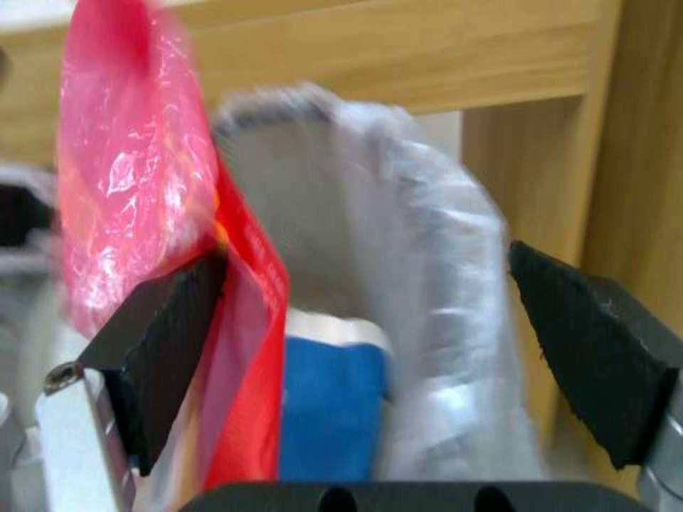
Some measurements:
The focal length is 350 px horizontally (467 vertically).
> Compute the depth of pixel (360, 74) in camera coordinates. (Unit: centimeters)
27.1 cm
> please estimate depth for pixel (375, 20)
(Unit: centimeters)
25.9 cm
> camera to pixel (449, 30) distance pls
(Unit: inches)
10.3 in
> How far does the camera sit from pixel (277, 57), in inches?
10.6 in
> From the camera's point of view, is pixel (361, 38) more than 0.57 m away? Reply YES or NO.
NO
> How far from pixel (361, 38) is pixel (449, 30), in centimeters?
6.7 cm
